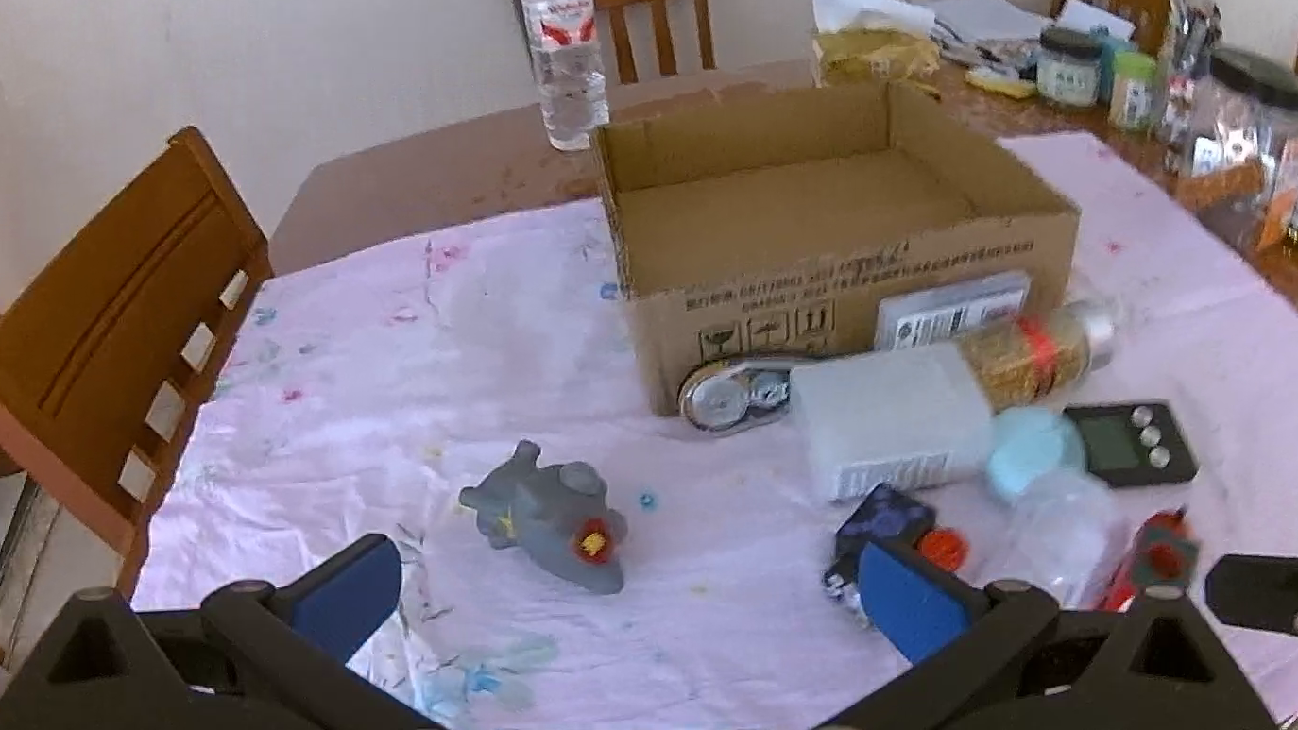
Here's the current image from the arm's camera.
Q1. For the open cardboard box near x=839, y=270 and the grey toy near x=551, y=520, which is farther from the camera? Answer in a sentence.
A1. Between the grey toy near x=551, y=520 and the open cardboard box near x=839, y=270, the one that lies farther from the camera is the open cardboard box.

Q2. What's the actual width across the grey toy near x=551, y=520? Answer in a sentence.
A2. The estimated width of the grey toy near x=551, y=520 is 4.3 cm.

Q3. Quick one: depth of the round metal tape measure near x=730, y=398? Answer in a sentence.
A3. The distance between the lens and the round metal tape measure near x=730, y=398 is 33.4 cm.

